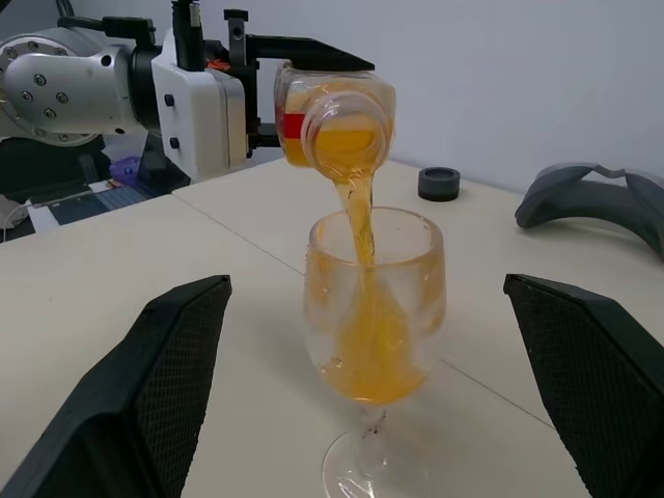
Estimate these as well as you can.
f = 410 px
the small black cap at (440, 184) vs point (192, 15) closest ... Point (192, 15)
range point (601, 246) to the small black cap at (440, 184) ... 0.231 metres
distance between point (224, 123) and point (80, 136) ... 0.114 metres
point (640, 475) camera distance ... 0.061 metres
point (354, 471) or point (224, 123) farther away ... Point (354, 471)
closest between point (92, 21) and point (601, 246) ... Point (92, 21)
